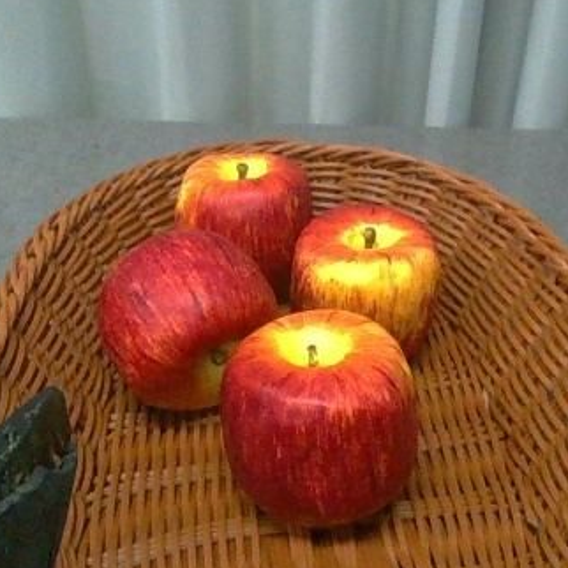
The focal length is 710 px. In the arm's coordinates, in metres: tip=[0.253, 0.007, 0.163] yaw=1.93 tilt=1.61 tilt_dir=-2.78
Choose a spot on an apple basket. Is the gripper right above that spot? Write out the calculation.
Apple basket: at (524, 544)
Spot straight below the gripper: below the picture
Error right in the picture ≈ 0.076 m
Error up in the picture ≈ 0.086 m
Picture right, in the arm's axes = (cos(yaw), sin(yaw)) = (cos(1.93), sin(1.93)) = (-0.352, 0.936)
Picture up, in the arm's axes = (-sin(yaw), cos(yaw)) = (-0.936, -0.352)
Move = error right · picture right + error up · picture up = 0.076 · (-0.352, 0.936) + 0.086 · (-0.936, -0.352) = (-0.107, 0.041) m
Goal = tip + move = (0.253, 0.007) + (-0.107, 0.041) = (0.146, 0.048) m
Distance to move = √((-0.107)² + 0.041²) = 0.115 m
Lined up (within 0.02 m)? 0.115 ≥ 0.02, so no
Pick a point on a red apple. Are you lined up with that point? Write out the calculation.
Red apple: at (367, 261)
Spot straight below the gripper: below the picture
Error right in the picture ≈ 0.024 m
Error up in the picture ≈ 0.170 m
Picture right, in the arm's axes = (cos(yaw), sin(yaw)) = (cos(1.93), sin(1.93)) = (-0.352, 0.936)
Picture up, in the arm's axes = (-sin(yaw), cos(yaw)) = (-0.936, -0.352)
Move = error right · picture right + error up · picture up = 0.024 · (-0.352, 0.936) + 0.170 · (-0.936, -0.352) = (-0.168, -0.037) m
Goal = tip + move = (0.253, 0.007) + (-0.168, -0.037) = (0.085, -0.030) m
Distance to move = √((-0.168)² + (-0.037)²) = 0.172 m
Lined up (within 0.02 m)? 0.172 ≥ 0.02, so no
